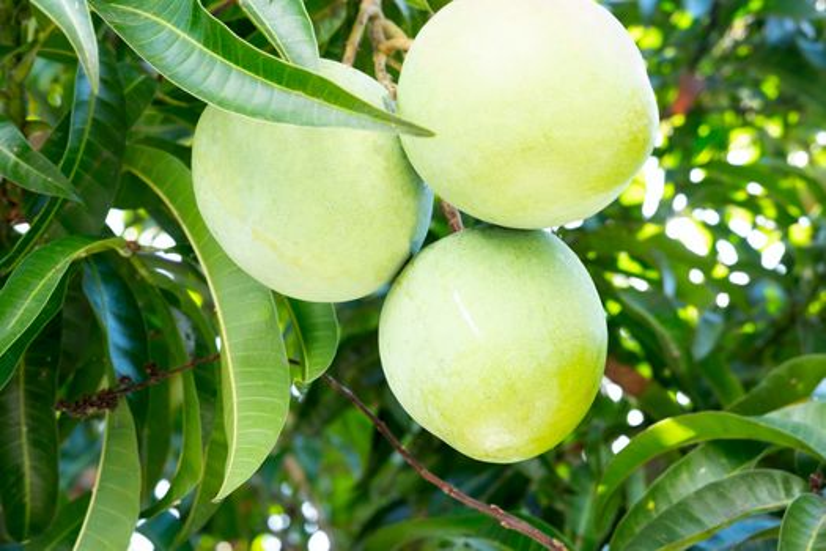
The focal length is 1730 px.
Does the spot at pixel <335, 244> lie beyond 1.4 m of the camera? No
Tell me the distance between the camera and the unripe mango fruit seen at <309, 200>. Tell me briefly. About 0.626 m from the camera.
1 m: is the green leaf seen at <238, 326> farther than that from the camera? No
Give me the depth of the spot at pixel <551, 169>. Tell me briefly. Around 0.606 m.
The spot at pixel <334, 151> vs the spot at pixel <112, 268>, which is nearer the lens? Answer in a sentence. The closer one is the spot at pixel <334, 151>.
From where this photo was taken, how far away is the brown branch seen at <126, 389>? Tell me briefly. Maybe 0.750 m.
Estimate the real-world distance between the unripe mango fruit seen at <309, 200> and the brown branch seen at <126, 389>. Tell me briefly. Looks like 0.169 m.
